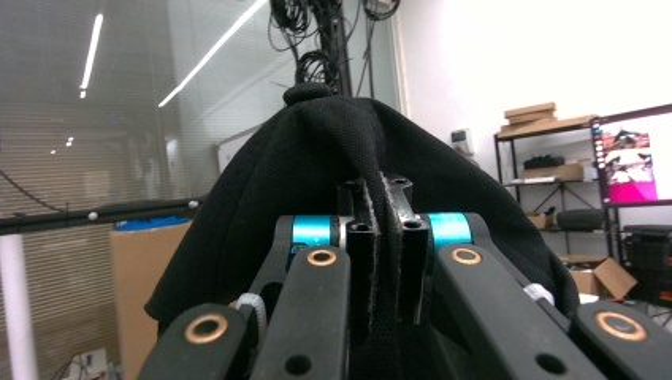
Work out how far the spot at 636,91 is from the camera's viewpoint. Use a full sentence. The camera is separated from the spot at 636,91 by 2.46 metres.
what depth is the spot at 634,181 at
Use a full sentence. The spot at 634,181 is at a depth of 1.34 metres.
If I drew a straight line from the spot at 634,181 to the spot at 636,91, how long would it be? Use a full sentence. Measured point to point, the spot at 634,181 and the spot at 636,91 are 1.63 metres apart.
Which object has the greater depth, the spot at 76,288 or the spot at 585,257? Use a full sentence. Of the spot at 76,288 and the spot at 585,257, the one farther from the camera is the spot at 585,257.
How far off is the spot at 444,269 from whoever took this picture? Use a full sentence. The spot at 444,269 lies at roughly 0.07 metres from the camera.
